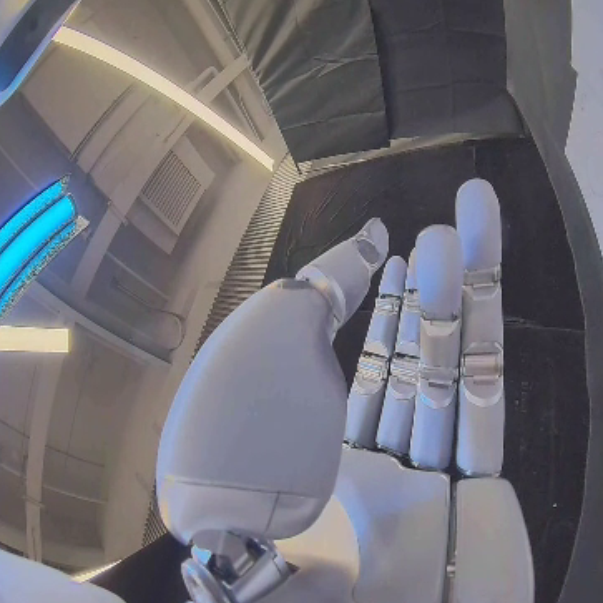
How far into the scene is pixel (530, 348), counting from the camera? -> 0.44 m.
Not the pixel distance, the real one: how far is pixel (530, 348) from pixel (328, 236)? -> 0.91 m.
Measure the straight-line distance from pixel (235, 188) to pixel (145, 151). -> 0.80 m.
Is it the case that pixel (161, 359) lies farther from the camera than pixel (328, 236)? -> Yes.
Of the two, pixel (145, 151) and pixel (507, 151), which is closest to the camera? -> Pixel (507, 151).
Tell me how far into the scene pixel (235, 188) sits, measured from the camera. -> 1.89 m.
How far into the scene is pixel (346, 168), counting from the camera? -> 1.24 m.
